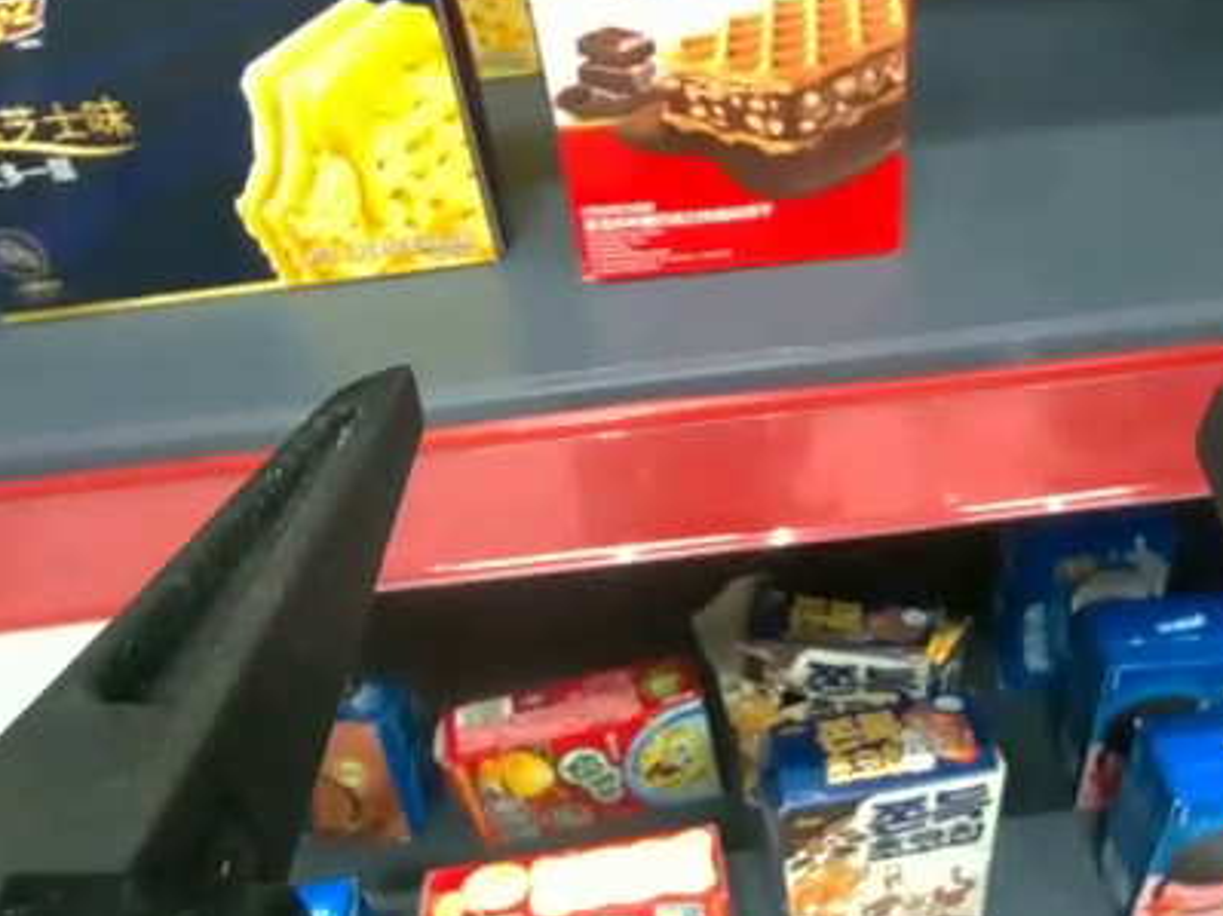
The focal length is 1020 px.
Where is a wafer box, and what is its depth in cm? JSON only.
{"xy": [724, 13], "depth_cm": 25.4}
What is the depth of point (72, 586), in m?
0.26
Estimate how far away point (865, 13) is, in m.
0.26
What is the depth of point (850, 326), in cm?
27.5
